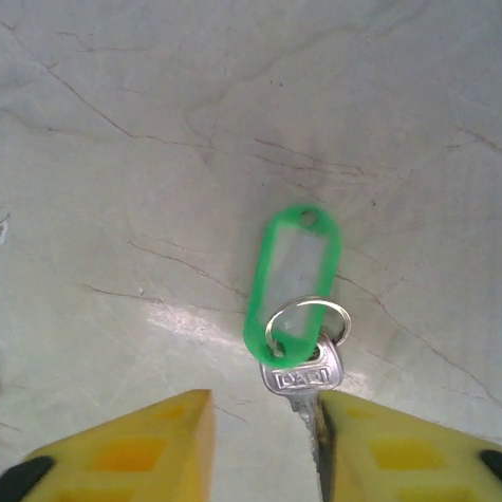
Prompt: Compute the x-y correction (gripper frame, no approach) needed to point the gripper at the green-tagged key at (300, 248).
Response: Right by 11 mm / up by 21 mm.

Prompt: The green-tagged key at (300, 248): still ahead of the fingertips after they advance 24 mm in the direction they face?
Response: Yep.

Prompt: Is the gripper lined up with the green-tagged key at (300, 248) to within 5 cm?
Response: Yep.

